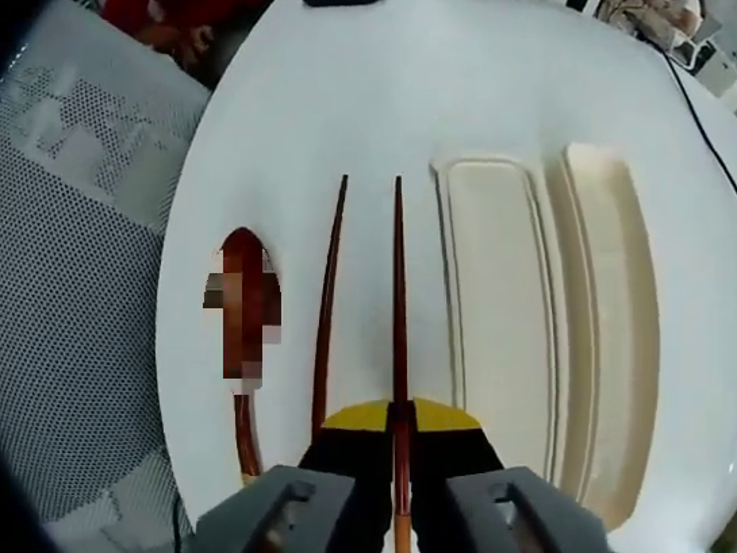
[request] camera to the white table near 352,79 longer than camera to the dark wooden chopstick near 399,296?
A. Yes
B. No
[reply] A.
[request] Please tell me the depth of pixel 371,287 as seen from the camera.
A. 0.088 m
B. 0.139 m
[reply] B.
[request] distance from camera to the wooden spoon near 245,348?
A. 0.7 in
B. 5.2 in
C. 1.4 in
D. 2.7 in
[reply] B.
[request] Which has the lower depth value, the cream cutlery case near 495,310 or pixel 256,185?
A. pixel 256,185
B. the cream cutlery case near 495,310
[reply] B.
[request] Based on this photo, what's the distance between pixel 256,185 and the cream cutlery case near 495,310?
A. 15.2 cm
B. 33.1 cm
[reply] A.
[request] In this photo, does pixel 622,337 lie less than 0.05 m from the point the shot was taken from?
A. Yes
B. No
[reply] B.
